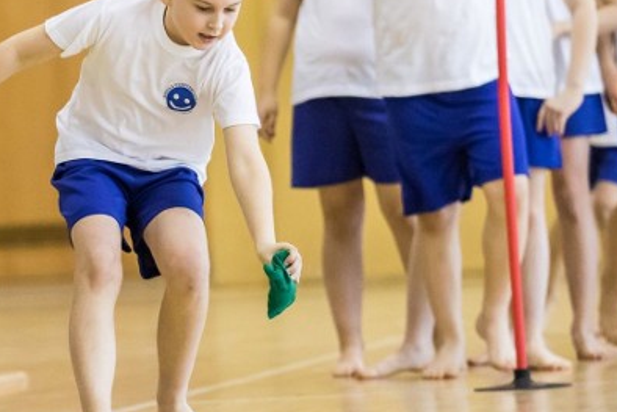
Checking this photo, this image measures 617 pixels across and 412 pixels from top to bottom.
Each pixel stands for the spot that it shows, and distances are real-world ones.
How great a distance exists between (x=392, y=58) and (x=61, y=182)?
2.57 metres

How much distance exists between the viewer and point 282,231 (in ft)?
61.0

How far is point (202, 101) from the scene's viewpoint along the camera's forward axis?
750 cm

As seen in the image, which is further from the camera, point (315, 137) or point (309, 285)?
point (309, 285)

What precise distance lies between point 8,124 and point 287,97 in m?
3.92

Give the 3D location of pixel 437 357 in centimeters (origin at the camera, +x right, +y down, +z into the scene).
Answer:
(35, 42, 1001)

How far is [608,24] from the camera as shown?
35.6ft

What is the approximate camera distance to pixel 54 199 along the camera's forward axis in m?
21.7

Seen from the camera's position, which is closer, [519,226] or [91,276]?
[91,276]

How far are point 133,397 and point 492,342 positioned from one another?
0.99m

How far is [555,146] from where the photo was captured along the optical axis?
35.0 feet

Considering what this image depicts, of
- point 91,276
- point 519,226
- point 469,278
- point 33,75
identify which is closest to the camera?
point 91,276

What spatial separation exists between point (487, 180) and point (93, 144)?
2.45 meters

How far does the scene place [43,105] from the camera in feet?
71.7

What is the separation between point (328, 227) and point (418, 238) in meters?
0.42

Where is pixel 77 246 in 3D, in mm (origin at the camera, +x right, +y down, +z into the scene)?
(-466, 82, 7358)

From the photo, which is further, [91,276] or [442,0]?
[442,0]

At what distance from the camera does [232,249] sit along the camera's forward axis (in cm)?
1879

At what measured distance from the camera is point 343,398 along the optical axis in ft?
30.4

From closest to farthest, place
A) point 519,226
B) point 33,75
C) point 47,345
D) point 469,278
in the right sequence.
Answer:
point 519,226
point 47,345
point 469,278
point 33,75

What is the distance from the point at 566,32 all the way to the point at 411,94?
139cm

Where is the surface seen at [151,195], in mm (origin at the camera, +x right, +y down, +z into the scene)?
(-324, -23, 7524)

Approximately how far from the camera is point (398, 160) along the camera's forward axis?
9963 mm
